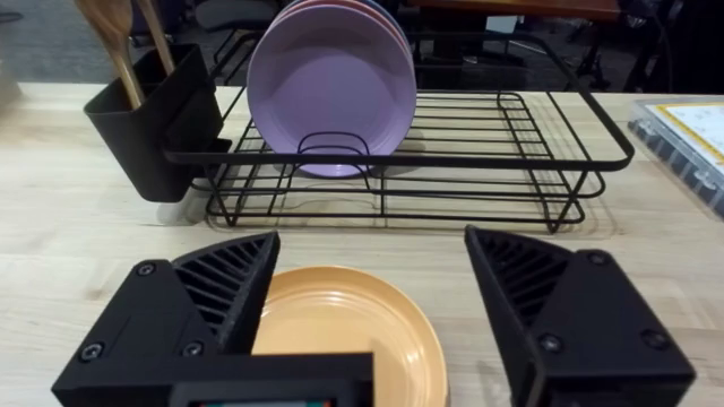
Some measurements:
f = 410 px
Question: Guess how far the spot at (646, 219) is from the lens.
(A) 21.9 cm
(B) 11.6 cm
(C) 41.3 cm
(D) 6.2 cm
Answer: (C) 41.3 cm

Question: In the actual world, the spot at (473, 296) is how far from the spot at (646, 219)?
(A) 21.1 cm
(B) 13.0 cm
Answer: (A) 21.1 cm

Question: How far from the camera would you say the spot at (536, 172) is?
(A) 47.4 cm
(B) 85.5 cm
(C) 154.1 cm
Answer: (A) 47.4 cm

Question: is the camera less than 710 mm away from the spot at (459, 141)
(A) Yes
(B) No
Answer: (A) Yes

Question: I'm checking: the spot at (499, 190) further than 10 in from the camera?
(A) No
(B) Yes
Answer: (B) Yes

